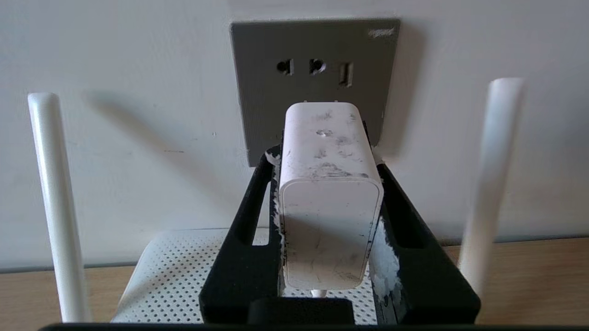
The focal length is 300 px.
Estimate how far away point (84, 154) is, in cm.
19.9
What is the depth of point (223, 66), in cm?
16.8
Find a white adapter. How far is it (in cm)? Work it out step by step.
Position in the image: (329, 184)
Edge pixels: (278, 193), (382, 200)
Size in the image = √((382 - 278)² + (200 - 193)²) = 104 px
Actual size ≈ 3.1 cm
Distance = focal length × actual size / size in the image = 300 × 3.1 / 104 = 8.9 cm
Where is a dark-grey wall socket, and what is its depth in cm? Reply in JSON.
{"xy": [315, 69], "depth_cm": 16.2}
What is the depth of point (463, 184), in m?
0.227
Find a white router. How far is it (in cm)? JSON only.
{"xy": [170, 276], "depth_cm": 21.0}
